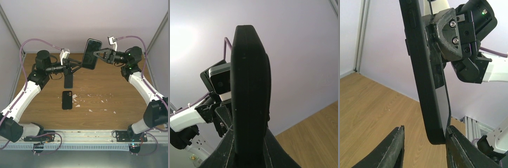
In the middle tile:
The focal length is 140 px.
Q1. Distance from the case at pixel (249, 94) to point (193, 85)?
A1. About 0.790 meters, straight-line.

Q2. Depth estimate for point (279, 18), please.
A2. 0.665 meters or so.

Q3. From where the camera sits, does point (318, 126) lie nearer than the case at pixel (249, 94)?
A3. No

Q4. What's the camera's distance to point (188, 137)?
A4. Somewhere near 0.480 meters.

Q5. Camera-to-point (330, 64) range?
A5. It's roughly 0.730 meters from the lens.

